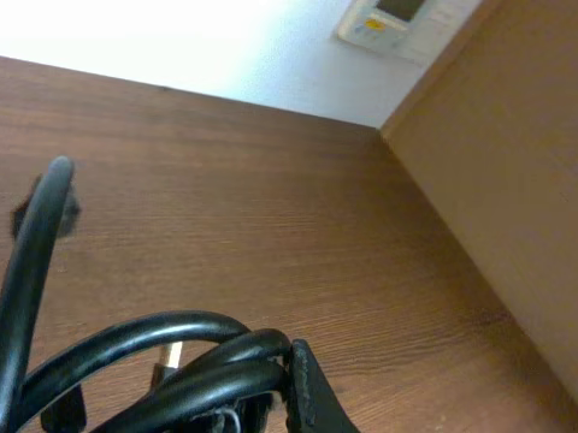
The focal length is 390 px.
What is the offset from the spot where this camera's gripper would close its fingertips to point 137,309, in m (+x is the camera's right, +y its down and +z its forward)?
(-0.117, 0.040, 0.212)

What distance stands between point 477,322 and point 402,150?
356mm

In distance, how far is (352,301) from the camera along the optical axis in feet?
1.434

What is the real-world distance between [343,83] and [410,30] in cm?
12.6

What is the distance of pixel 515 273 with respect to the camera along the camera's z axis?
597 millimetres

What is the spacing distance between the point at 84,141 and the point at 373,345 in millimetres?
365

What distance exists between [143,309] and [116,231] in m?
0.079

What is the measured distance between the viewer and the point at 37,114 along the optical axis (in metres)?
0.380

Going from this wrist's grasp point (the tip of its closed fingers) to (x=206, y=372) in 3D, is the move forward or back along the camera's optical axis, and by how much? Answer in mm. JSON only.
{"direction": "back", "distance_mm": 20}

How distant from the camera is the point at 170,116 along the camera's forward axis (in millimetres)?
486

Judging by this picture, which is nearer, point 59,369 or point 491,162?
point 59,369

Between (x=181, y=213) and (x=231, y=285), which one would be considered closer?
(x=231, y=285)

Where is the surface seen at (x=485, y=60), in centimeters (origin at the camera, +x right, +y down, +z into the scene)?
(31.7, -25.1, 63.6)

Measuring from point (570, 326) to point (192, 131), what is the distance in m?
0.569

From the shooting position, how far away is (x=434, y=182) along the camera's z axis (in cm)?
70.7

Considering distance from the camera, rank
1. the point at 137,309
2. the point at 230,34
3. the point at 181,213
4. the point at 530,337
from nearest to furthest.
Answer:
the point at 137,309 → the point at 181,213 → the point at 230,34 → the point at 530,337

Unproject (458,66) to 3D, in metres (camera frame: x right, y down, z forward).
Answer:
(0.288, -0.256, 0.673)

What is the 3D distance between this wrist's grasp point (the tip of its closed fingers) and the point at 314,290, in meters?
0.328

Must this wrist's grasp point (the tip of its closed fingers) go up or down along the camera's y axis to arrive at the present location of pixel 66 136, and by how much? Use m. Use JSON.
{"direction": "up", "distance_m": 0.115}

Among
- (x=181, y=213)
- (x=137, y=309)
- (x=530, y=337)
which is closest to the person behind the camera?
(x=137, y=309)

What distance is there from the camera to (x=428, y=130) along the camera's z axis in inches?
28.26

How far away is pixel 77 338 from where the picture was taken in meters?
0.271

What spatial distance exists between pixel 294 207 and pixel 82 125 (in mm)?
256

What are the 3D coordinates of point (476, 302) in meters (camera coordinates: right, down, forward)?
(0.267, 0.123, 0.564)

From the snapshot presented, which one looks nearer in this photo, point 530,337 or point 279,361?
point 279,361

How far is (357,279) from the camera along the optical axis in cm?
46.5

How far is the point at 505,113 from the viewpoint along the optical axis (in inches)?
24.07
